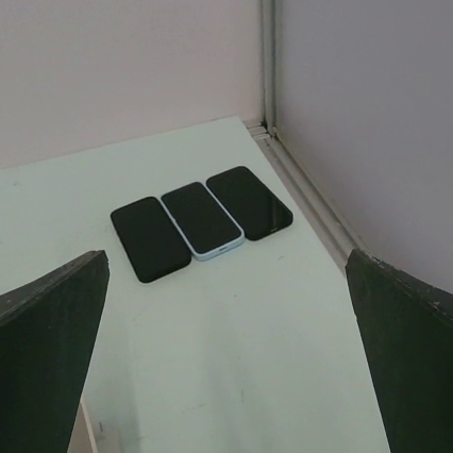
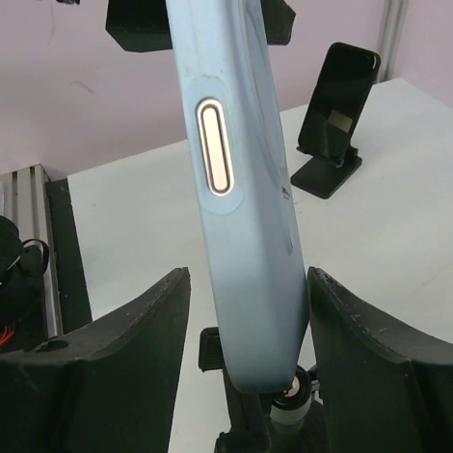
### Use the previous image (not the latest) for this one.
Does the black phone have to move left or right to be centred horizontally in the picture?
right

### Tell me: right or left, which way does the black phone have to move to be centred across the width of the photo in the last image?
left

